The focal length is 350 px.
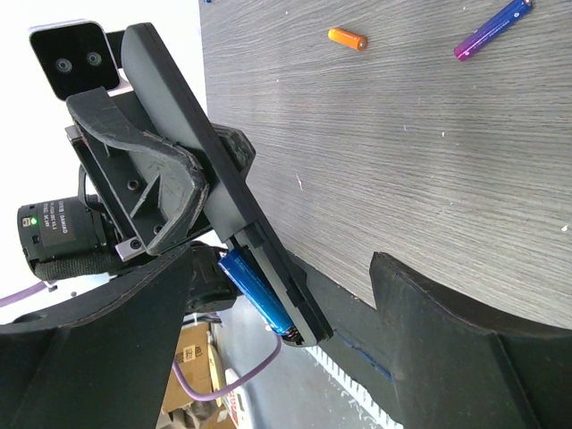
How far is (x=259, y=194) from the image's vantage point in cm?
51.7

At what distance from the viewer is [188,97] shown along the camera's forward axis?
0.447 feet

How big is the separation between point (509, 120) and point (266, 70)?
0.306 metres

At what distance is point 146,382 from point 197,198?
0.070 m

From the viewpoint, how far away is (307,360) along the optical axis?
477 millimetres

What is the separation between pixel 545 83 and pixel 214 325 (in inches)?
33.05

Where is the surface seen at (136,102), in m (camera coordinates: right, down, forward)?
(-0.090, -0.067, 0.207)

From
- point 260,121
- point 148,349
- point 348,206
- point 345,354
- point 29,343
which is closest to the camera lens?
point 29,343

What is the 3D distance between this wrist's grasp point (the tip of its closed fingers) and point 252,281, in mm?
16

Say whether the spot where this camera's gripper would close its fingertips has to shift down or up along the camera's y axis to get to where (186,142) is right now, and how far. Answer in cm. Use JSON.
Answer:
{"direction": "up", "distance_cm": 4.7}

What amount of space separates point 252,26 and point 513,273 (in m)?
0.407

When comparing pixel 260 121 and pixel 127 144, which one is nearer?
pixel 127 144

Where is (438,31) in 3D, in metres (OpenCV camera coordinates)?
(0.102, -0.123, 0.234)

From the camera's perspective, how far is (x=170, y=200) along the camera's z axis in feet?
0.547

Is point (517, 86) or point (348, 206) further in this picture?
point (348, 206)

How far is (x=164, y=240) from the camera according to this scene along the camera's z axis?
6.84 inches

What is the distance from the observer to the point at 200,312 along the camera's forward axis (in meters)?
0.448

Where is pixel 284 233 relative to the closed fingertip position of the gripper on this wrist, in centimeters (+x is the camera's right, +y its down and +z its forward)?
(-0.1, 0.8, 32.4)

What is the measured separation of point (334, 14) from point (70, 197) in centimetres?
27.2

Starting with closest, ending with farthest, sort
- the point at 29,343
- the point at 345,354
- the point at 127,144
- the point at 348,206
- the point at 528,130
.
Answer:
1. the point at 29,343
2. the point at 127,144
3. the point at 528,130
4. the point at 348,206
5. the point at 345,354

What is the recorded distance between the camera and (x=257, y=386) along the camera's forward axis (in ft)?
2.217

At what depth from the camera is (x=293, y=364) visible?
1.696 ft

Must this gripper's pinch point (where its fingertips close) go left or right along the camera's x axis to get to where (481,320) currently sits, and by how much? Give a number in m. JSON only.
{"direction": "right", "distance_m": 0.045}

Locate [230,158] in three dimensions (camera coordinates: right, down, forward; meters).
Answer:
(-0.023, -0.022, 0.138)

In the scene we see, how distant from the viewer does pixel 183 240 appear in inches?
7.68

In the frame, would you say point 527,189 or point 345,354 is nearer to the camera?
point 527,189

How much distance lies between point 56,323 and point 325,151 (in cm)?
32.1
